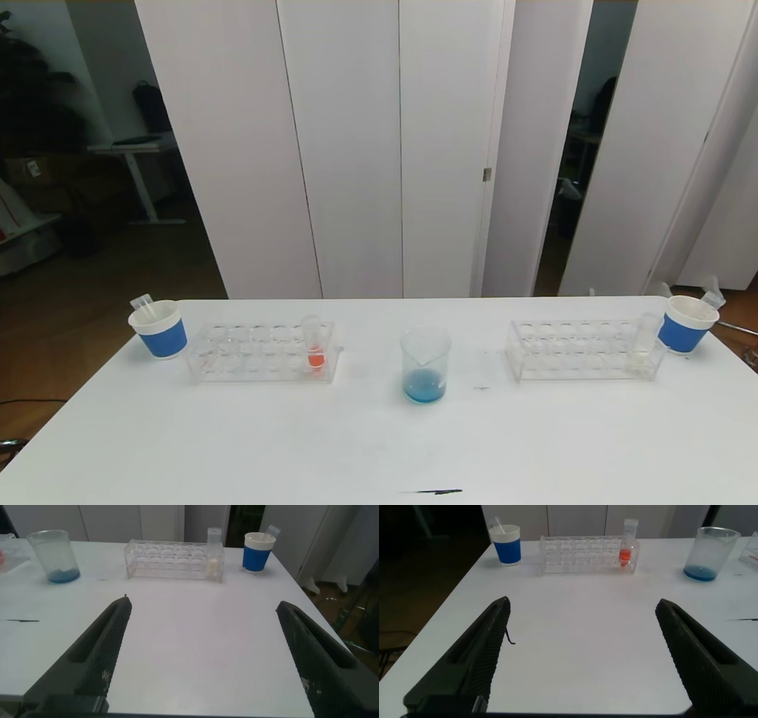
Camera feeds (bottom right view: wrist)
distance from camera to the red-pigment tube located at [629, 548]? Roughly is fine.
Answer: 45 centimeters
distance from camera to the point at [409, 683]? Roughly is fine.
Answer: 27 centimeters
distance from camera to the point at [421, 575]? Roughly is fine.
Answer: 202 centimeters
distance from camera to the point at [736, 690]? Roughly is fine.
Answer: 6 centimeters
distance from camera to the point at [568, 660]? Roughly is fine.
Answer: 29 centimeters
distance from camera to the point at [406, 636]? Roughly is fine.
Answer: 136 centimeters
